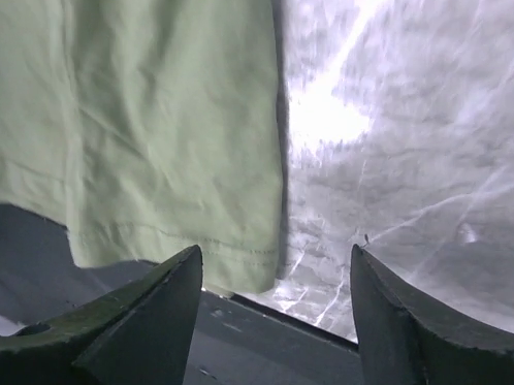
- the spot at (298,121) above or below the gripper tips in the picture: Above
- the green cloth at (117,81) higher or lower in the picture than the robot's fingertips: Higher
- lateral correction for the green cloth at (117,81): Left
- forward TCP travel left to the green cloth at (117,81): 10.4 cm
